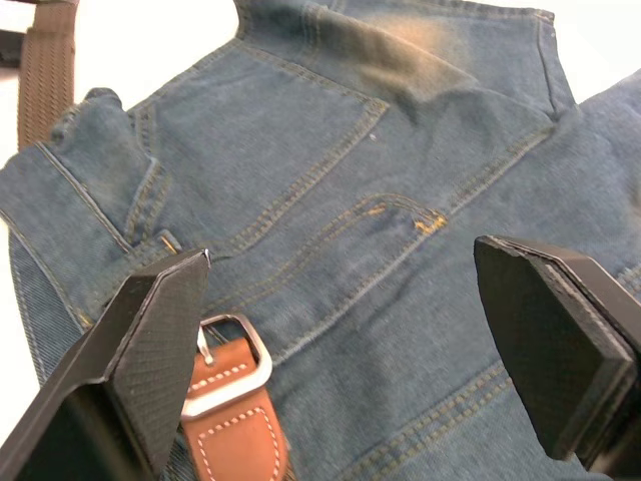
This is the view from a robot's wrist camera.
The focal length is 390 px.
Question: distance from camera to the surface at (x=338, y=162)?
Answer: about 26.7 centimeters

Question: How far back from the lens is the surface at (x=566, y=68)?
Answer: about 32.9 centimeters

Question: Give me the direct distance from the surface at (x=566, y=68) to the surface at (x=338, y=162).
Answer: about 22.7 centimeters

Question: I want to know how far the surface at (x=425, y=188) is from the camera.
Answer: about 25.0 centimeters

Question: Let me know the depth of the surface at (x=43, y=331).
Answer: about 18.9 centimeters

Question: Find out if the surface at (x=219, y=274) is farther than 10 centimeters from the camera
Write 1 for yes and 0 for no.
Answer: 1

